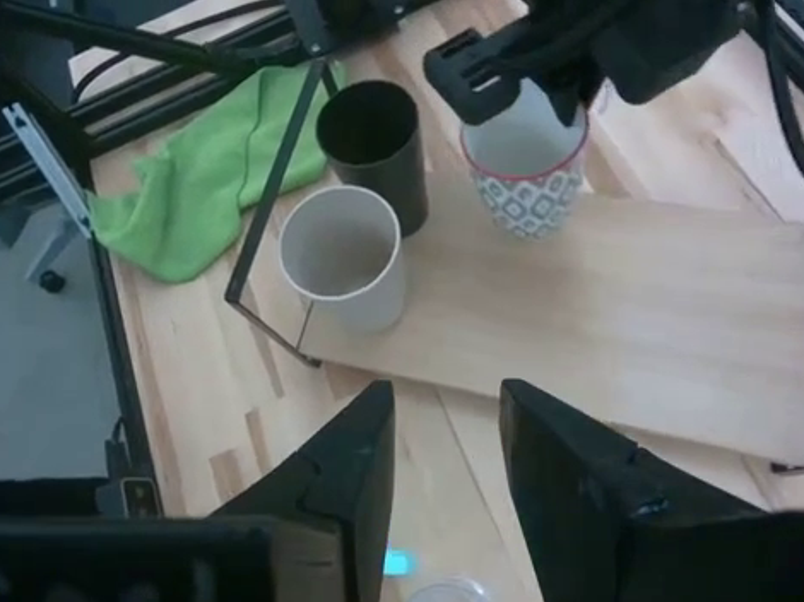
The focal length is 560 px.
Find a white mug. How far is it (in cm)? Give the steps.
Location: (522, 149)
Edges: (482, 200), (588, 116)
Span in the image = √((588 - 482)² + (200 - 116)²) = 135 px
Real span ≈ 9.0 cm
Distance from the camera = focal length × real span / span in the image = 560 × 9.0 / 135 = 37.3 cm
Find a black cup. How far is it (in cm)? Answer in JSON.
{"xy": [366, 123], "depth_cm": 44.2}
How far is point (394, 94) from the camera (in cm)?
41.5
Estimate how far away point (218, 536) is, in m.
0.035
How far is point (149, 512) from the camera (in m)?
0.487
